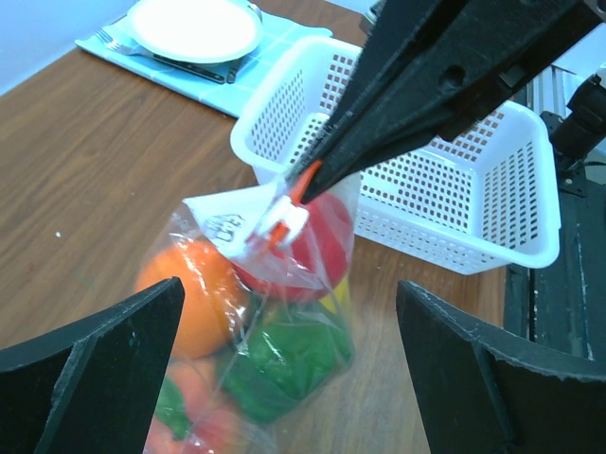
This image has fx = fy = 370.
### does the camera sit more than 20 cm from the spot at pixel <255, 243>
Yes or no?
No

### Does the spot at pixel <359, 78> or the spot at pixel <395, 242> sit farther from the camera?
The spot at pixel <395, 242>, by depth.

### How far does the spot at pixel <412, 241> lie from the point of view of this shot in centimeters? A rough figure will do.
Its depth is about 41 cm.

